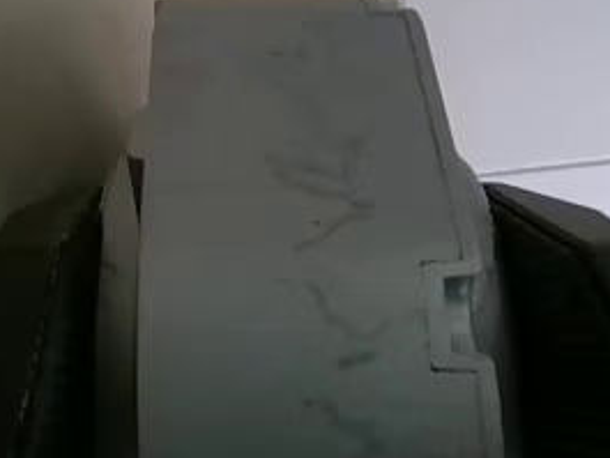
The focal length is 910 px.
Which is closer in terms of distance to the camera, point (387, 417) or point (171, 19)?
point (387, 417)

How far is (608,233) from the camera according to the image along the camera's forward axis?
8.2 cm

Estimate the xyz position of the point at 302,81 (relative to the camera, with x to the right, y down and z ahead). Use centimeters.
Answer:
(0.0, -1.5, 9.3)

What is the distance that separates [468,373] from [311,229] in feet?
0.056

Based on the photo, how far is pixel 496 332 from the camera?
8.1 cm

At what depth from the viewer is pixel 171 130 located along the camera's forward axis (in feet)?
0.282

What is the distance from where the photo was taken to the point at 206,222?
78 millimetres

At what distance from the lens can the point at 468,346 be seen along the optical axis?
0.074 meters

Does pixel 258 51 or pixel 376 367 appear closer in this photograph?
pixel 376 367

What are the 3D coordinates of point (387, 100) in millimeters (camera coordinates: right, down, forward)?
(8, -13, 91)

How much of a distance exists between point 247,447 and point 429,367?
1.5 cm

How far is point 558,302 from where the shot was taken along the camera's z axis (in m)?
0.080

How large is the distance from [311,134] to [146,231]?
0.020 meters

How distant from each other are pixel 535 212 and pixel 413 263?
1.7cm

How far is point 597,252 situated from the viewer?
7.7cm

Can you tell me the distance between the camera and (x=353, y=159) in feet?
0.278

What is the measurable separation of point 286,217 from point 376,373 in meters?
0.015

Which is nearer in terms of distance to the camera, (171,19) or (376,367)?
(376,367)

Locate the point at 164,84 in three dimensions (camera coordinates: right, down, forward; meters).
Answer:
(-0.014, -0.015, 0.091)

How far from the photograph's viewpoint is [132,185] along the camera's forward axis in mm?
84

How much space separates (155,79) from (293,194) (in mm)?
21
